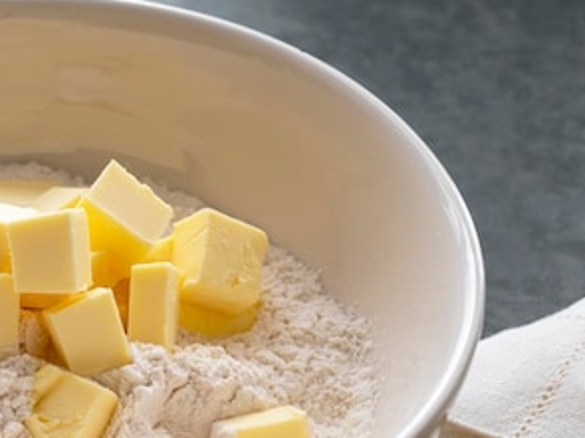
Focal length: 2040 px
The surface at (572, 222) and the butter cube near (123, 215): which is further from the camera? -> the surface at (572, 222)
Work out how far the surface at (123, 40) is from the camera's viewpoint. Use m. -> roughly 0.634 m
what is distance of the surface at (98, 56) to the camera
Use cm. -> roughly 64.0 cm
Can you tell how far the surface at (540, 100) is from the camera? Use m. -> roughly 0.751 m
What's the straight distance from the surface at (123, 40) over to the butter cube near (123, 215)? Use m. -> roughly 0.089 m
